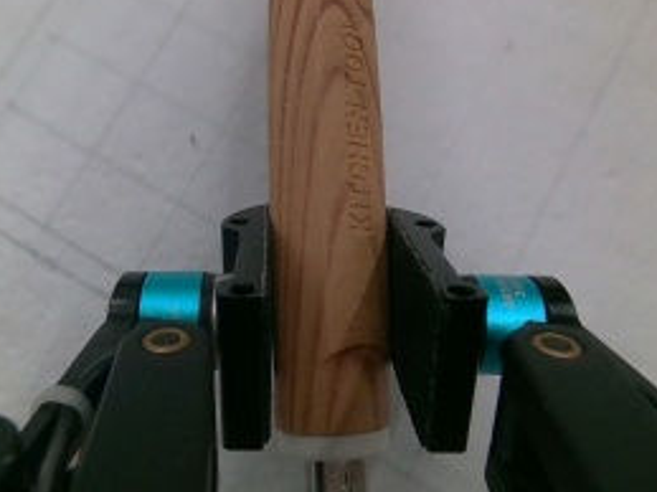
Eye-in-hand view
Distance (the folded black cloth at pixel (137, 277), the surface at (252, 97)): Not found.
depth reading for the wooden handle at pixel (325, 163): 3.3 in.
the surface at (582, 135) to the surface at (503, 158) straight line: 0.7 in.
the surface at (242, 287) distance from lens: 2.9 in.
